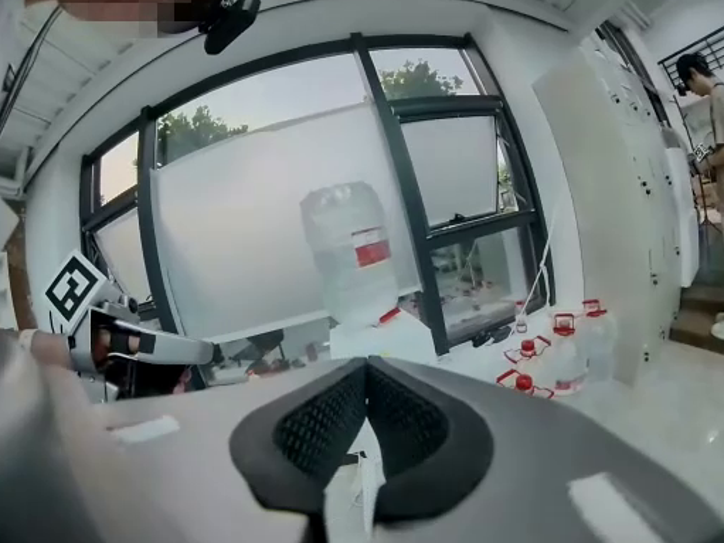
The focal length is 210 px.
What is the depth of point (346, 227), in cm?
58.7
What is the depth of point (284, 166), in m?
1.169
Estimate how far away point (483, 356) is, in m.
1.015
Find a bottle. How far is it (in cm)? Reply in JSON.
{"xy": [346, 251], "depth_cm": 58.5}
